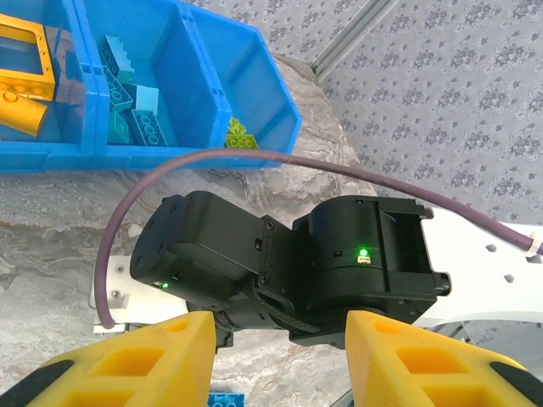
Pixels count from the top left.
* **camera-to-spot at pixel (308,374) distance:** 17.8 in.
* **the spot at pixel (292,13) z distance from camera:** 30.3 in.
* **the spot at pixel (263,381) camera distance:** 16.1 in.
* **the spot at pixel (137,158) depth from viewpoint:** 15.5 in.
